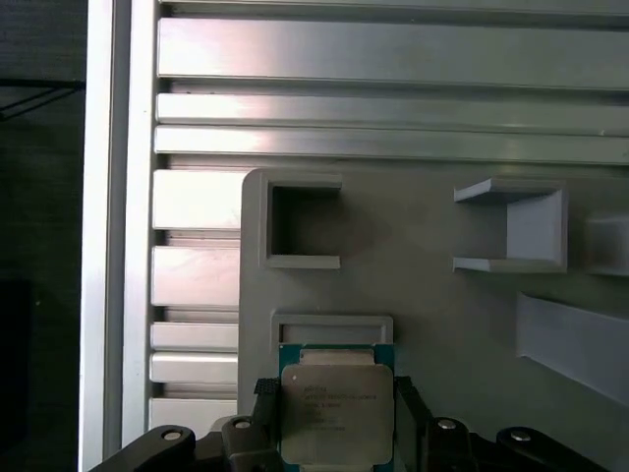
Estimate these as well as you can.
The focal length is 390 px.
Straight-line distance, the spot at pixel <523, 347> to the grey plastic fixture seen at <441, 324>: 4.3cm.
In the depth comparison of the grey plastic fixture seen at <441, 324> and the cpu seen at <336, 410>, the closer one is the cpu.
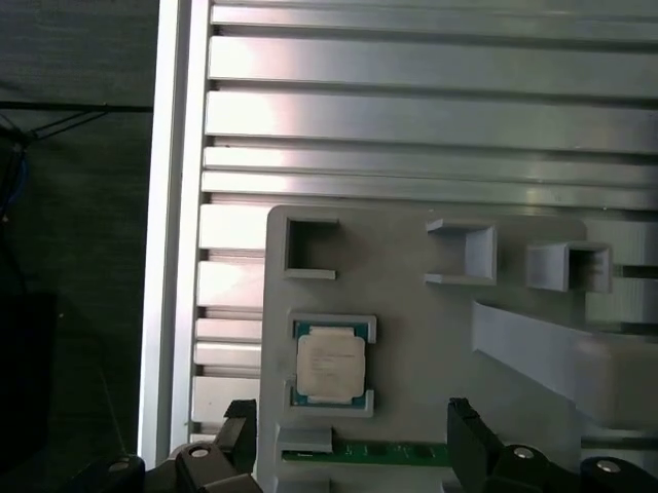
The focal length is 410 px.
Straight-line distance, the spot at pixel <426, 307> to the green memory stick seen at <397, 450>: 9.4cm.
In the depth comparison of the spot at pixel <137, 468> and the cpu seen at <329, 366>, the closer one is the spot at pixel <137, 468>.
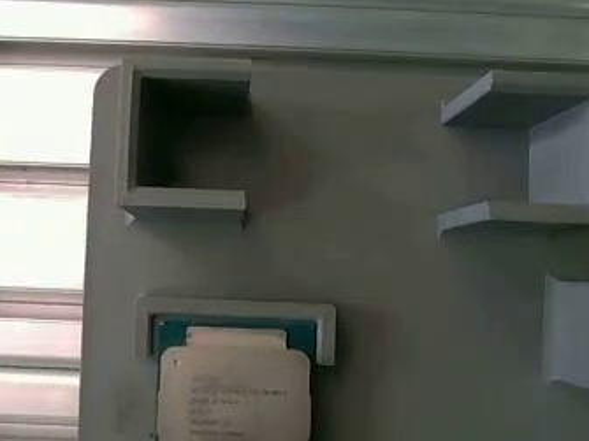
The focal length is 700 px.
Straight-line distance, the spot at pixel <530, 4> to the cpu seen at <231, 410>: 16.0cm.
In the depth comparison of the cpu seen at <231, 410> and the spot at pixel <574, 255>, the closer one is the cpu seen at <231, 410>.
